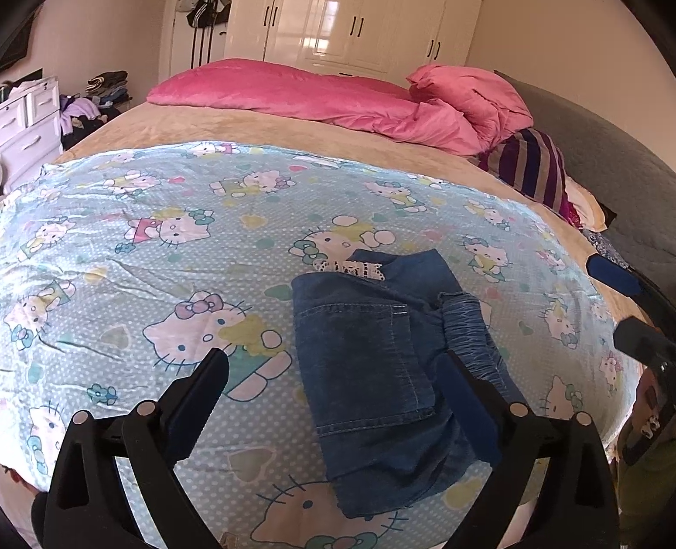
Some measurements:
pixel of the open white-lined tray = no open white-lined tray in this image
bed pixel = 161,237
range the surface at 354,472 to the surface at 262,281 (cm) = 19
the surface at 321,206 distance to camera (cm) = 37
